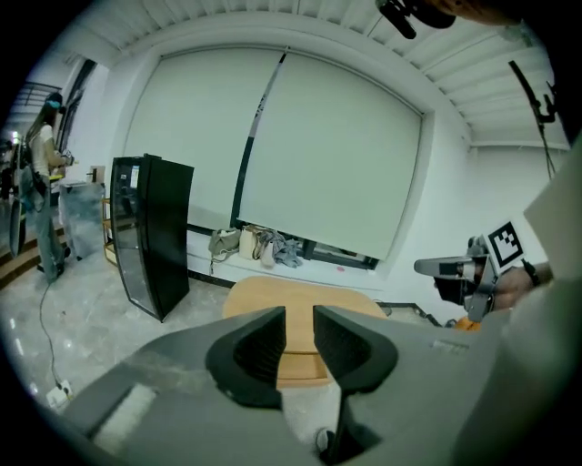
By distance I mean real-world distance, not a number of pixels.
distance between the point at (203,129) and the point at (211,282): 1465 millimetres
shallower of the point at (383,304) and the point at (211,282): the point at (211,282)
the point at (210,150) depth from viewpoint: 1017 millimetres
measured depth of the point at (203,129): 943 millimetres
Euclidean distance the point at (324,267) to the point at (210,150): 1588 millimetres
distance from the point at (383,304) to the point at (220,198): 2196 millimetres
